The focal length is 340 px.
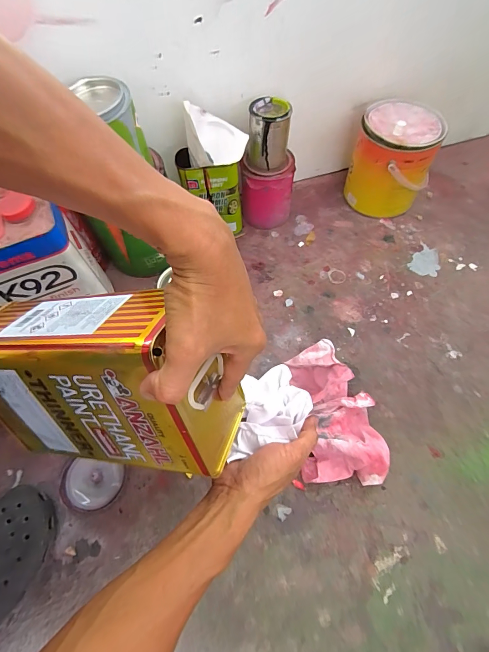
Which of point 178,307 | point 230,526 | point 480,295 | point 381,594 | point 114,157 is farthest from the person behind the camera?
point 480,295

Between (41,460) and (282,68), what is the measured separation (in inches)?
31.54

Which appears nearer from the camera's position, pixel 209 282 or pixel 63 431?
pixel 209 282

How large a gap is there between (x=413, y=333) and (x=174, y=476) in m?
0.49

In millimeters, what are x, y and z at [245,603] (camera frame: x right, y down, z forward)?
(2, 374, 454)

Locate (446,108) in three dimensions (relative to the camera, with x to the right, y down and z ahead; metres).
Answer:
(0.491, -0.528, 0.816)

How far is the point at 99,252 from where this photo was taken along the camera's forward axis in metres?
0.69

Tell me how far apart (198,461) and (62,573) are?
1.192 ft

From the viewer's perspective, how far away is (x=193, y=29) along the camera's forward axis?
524 millimetres

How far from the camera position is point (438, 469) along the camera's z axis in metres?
0.53

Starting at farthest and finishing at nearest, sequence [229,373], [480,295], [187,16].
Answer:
[480,295] > [187,16] > [229,373]

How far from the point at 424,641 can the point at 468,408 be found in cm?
33.3

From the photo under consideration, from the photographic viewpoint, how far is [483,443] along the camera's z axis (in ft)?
1.77

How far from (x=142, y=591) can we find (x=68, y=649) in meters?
0.06

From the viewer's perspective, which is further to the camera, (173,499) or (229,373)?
(173,499)

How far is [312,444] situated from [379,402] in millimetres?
246

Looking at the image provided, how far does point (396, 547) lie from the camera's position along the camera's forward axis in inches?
18.72

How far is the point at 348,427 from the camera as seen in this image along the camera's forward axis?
1.758ft

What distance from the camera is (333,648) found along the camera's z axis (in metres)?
0.43

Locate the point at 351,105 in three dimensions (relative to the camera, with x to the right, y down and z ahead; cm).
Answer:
(22.9, -47.3, 72.1)

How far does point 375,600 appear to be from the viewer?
450 millimetres

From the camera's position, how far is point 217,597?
460mm

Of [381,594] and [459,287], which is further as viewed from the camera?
[459,287]
